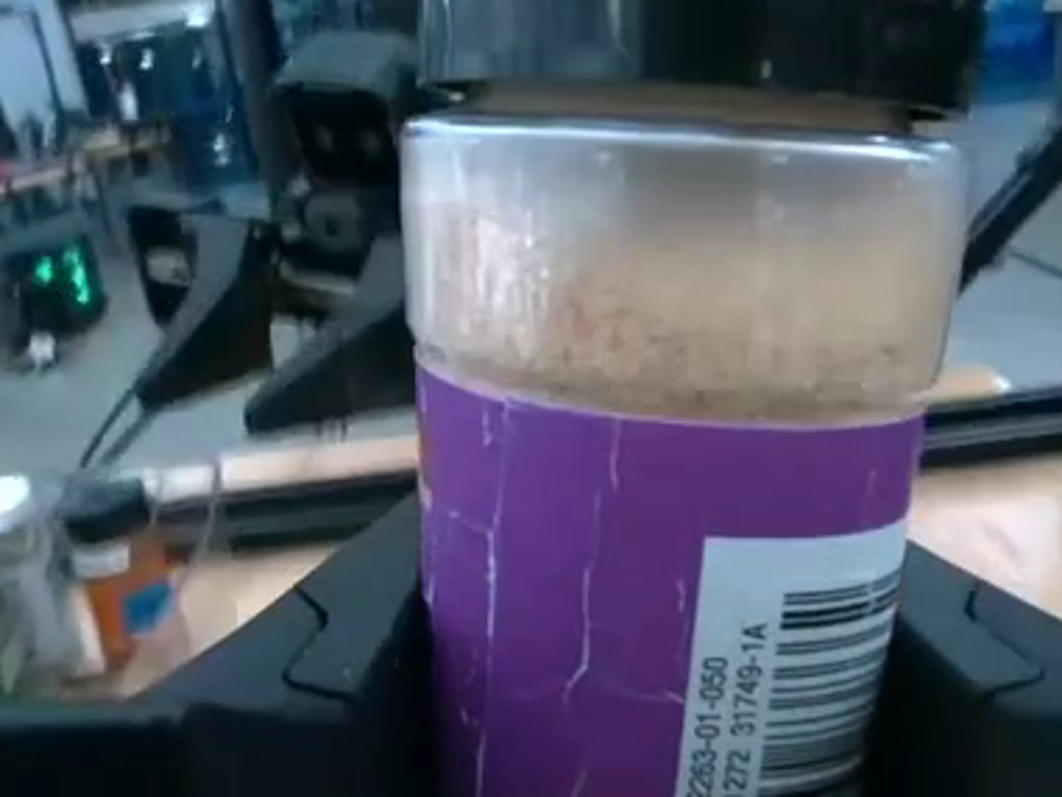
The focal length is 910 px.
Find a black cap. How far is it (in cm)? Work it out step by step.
Position in the image: (104, 511)
Edge pixels: (59, 511), (154, 511)
Span in pixels = 154 - 59 = 95 px
Real span ≈ 4.9 cm
Distance = focal length · real span / span in pixels = 910 · 4.9 / 95 = 46.9 cm
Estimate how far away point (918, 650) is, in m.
0.065
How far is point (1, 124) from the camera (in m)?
4.313
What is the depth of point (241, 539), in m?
0.618
